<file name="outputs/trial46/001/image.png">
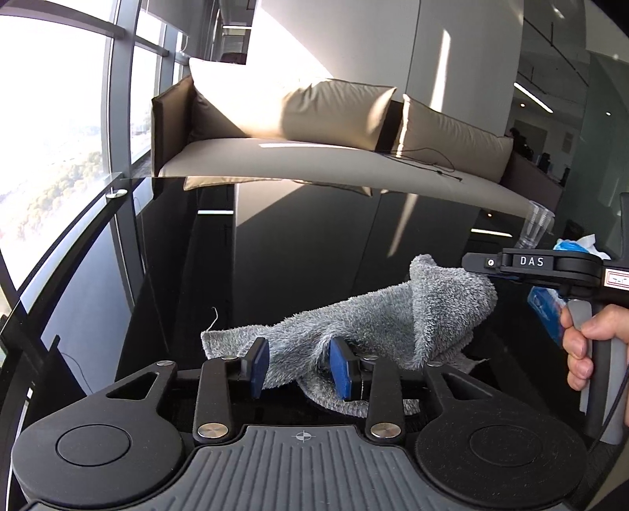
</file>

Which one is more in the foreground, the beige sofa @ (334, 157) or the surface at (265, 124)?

The beige sofa @ (334, 157).

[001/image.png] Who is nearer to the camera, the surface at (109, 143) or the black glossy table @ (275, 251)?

The black glossy table @ (275, 251).

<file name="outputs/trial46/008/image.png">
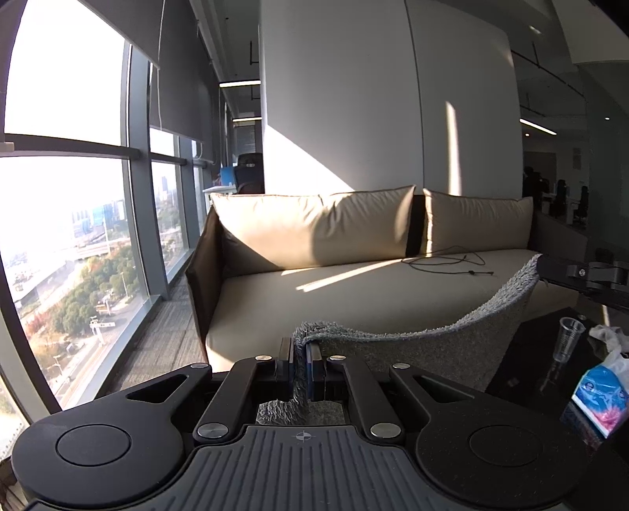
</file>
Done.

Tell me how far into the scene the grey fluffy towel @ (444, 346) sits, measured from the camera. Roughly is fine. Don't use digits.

Seventeen centimetres.

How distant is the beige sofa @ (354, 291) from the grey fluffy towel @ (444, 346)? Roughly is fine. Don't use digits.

Ninety centimetres.

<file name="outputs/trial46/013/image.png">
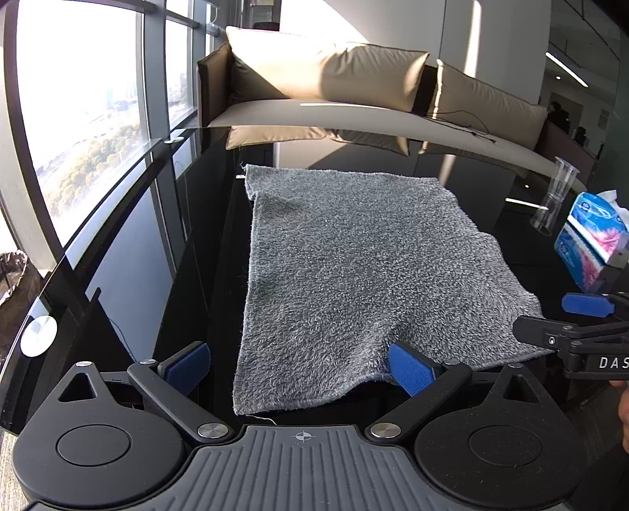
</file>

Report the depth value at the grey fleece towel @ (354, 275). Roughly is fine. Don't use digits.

Twenty-two centimetres.

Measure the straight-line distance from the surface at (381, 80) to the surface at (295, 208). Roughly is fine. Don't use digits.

One hundred thirty centimetres.

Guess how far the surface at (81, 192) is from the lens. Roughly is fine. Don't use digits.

One hundred fifteen centimetres.

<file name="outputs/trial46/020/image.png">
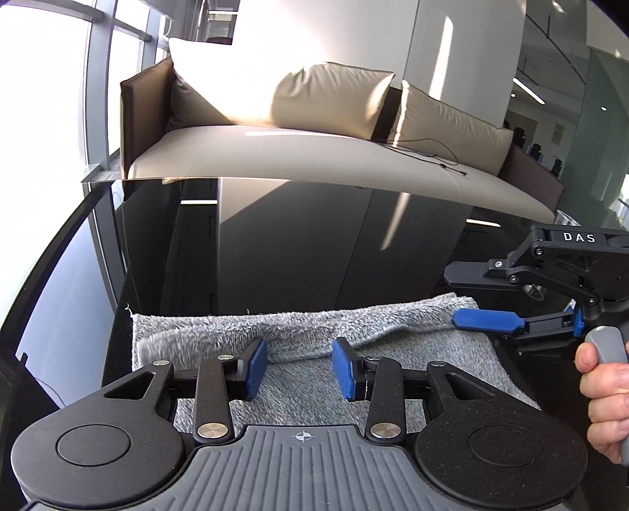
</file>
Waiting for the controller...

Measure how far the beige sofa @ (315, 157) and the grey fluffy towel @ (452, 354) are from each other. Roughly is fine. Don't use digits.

Sixty-eight centimetres.

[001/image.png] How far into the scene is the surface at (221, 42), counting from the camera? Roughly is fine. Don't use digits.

Four hundred forty-six centimetres.

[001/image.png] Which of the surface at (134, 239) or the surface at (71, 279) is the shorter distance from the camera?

The surface at (71, 279).

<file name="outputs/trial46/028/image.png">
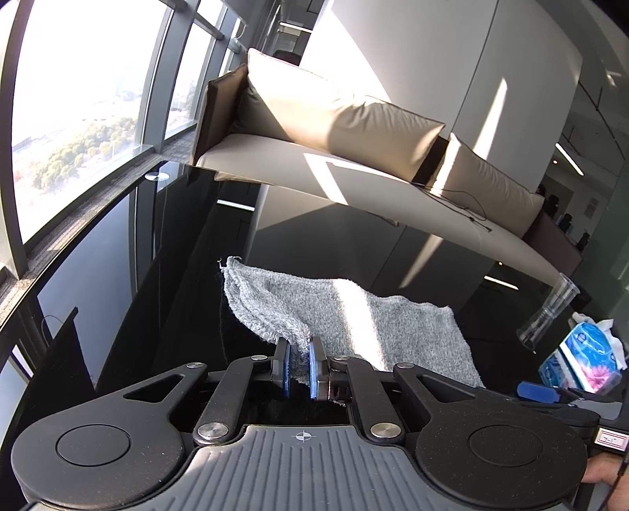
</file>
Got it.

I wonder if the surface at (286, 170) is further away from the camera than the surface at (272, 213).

Yes.

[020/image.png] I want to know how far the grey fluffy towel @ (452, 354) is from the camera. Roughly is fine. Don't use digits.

Nineteen centimetres.

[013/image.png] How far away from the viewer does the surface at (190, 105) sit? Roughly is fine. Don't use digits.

Two hundred eighty-five centimetres.

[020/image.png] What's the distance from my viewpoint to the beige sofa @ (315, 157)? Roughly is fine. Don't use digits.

Seventy-five centimetres.

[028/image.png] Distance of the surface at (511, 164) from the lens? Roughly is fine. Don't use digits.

One hundred sixty-three centimetres.

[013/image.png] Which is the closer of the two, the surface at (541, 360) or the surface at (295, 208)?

The surface at (541, 360).

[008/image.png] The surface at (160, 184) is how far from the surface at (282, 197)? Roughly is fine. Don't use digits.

One hundred eighty-seven centimetres.

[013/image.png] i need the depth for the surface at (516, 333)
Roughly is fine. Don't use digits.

Seventeen centimetres.

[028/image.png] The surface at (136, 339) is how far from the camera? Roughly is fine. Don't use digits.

Nineteen centimetres.

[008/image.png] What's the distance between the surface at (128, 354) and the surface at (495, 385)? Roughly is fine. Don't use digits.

One hundred seventy-four centimetres.

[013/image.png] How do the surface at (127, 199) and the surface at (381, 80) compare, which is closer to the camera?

The surface at (127, 199).

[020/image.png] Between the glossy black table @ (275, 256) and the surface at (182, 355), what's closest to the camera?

The surface at (182, 355).

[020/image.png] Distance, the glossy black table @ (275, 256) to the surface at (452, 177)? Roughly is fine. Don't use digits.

Ninety-three centimetres.

